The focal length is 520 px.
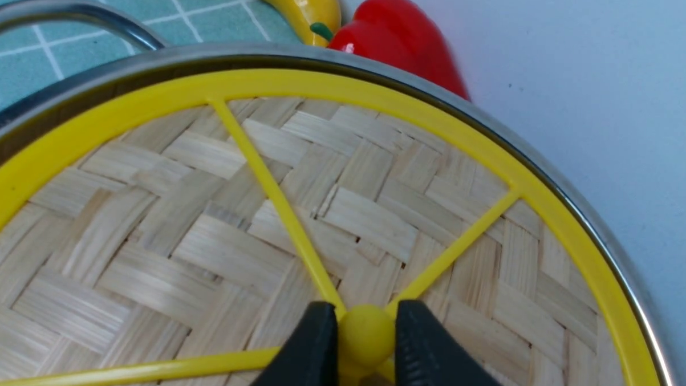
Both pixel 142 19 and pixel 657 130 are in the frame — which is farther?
pixel 142 19

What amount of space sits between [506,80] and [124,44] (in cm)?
21.7

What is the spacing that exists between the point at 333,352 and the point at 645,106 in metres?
0.18

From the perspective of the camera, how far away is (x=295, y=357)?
89mm

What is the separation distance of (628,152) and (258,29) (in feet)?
0.73

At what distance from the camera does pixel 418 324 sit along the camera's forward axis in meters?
0.10

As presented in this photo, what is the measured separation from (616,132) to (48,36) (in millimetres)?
304

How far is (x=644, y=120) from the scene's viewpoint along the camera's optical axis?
21.1 cm

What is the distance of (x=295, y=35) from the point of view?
0.33 m

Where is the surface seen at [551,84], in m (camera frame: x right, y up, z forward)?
(0.097, 0.050, 0.243)

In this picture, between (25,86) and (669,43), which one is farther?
(25,86)

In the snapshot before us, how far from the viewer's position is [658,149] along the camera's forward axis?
0.693ft

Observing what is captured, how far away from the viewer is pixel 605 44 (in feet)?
0.70

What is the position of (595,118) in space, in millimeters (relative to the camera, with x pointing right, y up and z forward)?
(112, 33, 230)

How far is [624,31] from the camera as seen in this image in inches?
8.00

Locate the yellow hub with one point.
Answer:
(366,336)

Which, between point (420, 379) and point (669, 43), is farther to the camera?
point (669, 43)

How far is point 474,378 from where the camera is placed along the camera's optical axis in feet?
0.27
